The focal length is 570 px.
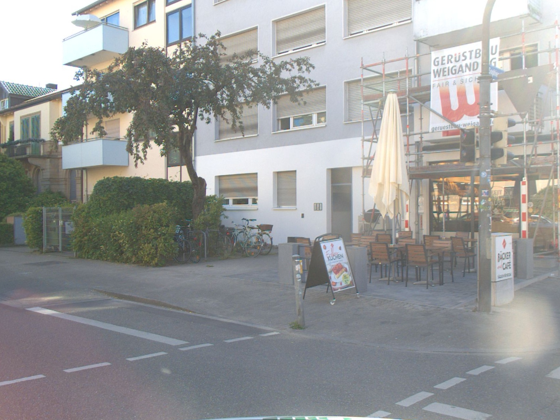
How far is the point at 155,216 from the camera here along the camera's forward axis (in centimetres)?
1548

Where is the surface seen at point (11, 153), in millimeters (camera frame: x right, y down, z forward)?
(-17761, -3548, 37282)

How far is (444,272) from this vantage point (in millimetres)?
13359

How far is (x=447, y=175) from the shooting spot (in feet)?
54.0

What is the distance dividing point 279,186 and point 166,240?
754cm

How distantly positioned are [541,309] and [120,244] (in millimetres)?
11326

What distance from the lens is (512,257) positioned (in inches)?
401

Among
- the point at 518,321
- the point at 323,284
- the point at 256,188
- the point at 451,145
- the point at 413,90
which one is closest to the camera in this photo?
the point at 518,321

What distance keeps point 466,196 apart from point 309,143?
5850 mm

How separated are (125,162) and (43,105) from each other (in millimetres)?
9334

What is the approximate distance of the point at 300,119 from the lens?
23639 mm

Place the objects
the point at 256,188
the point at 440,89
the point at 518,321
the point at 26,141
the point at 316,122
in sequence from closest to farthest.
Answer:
the point at 518,321
the point at 440,89
the point at 316,122
the point at 256,188
the point at 26,141

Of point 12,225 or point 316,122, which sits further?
point 12,225

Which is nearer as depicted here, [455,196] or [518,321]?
[518,321]

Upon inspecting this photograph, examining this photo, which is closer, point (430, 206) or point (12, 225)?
point (430, 206)

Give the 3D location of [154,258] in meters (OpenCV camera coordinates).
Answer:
(-3.45, 1.26, 15.51)

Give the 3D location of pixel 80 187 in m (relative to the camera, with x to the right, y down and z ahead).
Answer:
(-11.52, -1.27, 32.56)

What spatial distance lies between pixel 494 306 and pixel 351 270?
2514 mm

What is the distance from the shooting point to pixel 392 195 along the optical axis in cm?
1324

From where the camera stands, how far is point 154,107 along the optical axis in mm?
13769

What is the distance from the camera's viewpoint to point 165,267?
15353 millimetres

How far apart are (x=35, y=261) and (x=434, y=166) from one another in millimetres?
12917

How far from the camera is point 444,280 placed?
11622mm
